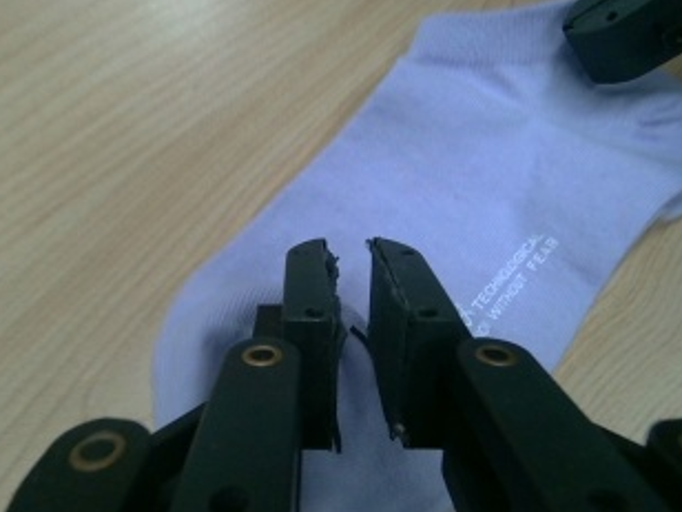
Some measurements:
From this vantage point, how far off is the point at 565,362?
About 12.9 cm.
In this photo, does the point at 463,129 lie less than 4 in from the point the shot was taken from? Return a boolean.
false
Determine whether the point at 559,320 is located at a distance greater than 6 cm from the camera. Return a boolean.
true
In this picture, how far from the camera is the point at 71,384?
Close to 11.4 cm.
